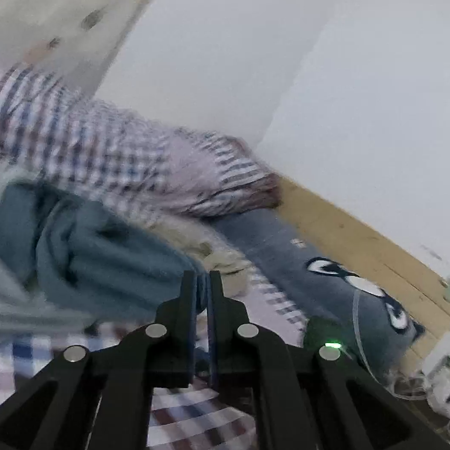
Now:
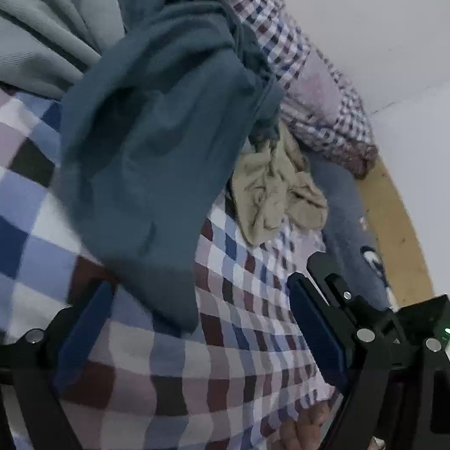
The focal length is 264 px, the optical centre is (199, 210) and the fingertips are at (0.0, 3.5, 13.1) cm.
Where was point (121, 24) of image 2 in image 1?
[16, 277]
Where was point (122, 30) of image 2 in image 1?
[18, 281]
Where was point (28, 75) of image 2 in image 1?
out of view
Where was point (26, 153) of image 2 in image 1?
[18, 380]
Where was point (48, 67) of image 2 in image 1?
out of view
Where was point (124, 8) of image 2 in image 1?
[11, 262]
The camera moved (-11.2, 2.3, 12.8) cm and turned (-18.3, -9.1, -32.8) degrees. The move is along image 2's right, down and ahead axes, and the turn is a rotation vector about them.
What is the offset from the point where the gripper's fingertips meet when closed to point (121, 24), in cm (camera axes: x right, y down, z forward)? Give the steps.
In image 1: (16, 277)
Lens distortion: too large to triangulate
Depth by eye ≈ 16.6 cm
Right of the camera ≈ -6.3 cm
Down from the camera ≈ -15.0 cm
Offset = (right, down, depth) − fingertips = (-6.3, -15.0, 16.6) − (0.0, 3.5, 13.1) = (-6.3, -18.5, 3.5) cm
Would the fingertips close on that exact spot? no
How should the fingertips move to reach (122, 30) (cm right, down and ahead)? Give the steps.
In image 1: (18, 281)
Lens distortion: too large to triangulate
Depth by eye ≈ 16.9 cm
Right of the camera ≈ -6.1 cm
Down from the camera ≈ -14.4 cm
Offset = (right, down, depth) − fingertips = (-6.1, -14.4, 16.9) − (0.0, 3.5, 13.1) = (-6.1, -17.9, 3.8) cm
Would the fingertips close on that exact spot? no
